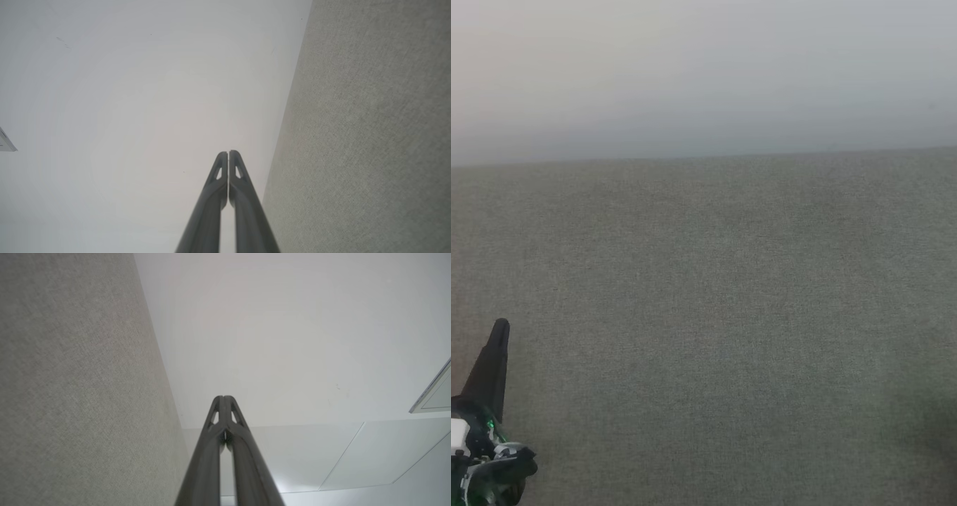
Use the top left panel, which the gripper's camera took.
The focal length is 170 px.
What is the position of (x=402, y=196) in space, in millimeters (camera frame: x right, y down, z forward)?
(142, 57, 131)

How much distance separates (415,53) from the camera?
0.392 ft

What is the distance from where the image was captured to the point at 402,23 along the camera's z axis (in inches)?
5.07

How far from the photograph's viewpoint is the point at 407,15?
12.3cm

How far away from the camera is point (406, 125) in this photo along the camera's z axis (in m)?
0.128

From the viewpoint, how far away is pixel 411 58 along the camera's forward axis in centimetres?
12.2

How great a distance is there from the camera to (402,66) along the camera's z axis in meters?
0.130

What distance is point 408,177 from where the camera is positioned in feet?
0.418

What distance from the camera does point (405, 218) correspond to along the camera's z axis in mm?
128

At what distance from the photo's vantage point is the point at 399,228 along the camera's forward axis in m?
0.133
